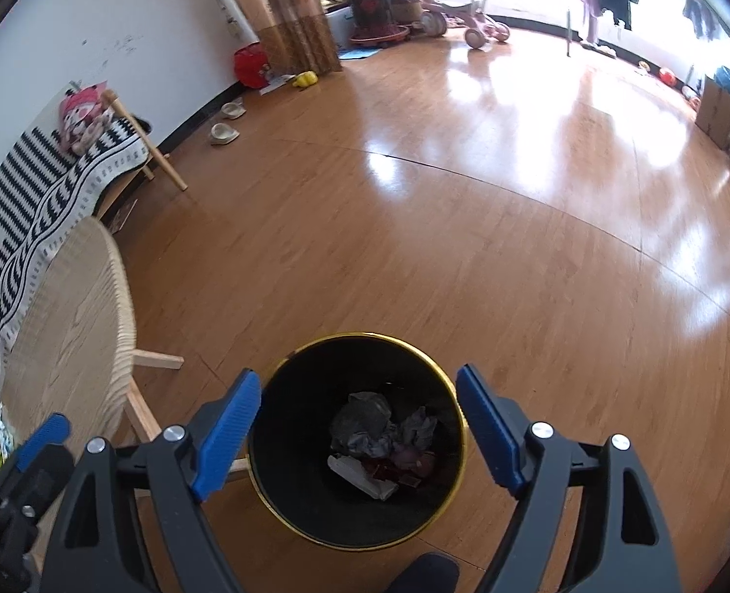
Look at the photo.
For this photo, is the trash at (383,439) or the point at (273,171) closer to the camera? Answer: The trash at (383,439).
How far apart are the trash at (383,439) and the point at (273,171) in real space, point to point in centimeters? Round it. Answer: 96 centimeters.
Tell me how far into the scene the point at (368,338) sits, measured from the camera. Report lengths in centimeters. Round it. Answer: 33 centimeters.
